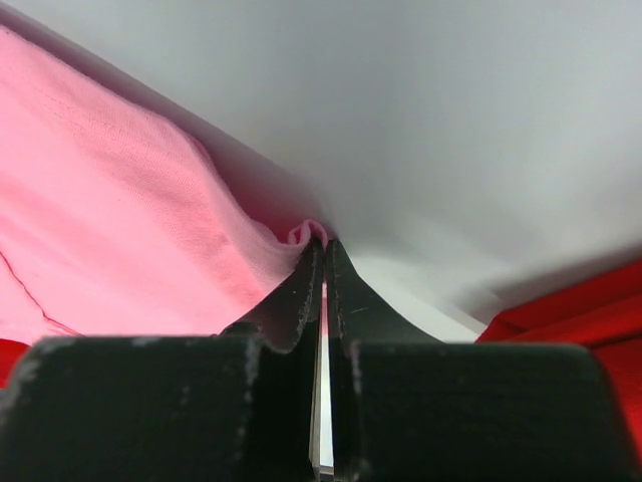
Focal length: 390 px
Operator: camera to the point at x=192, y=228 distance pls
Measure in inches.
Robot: I'd estimate 6.6 in.
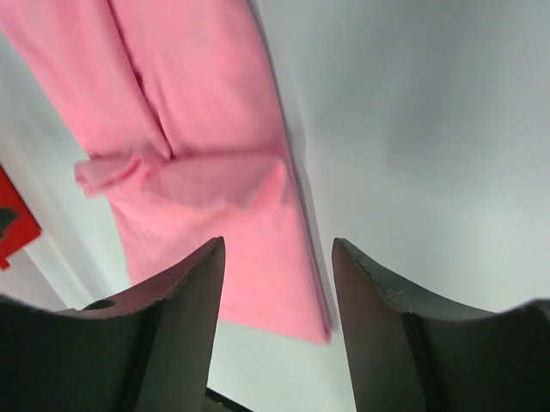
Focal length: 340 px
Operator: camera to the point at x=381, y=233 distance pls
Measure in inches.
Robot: I'd estimate 8.8 in.
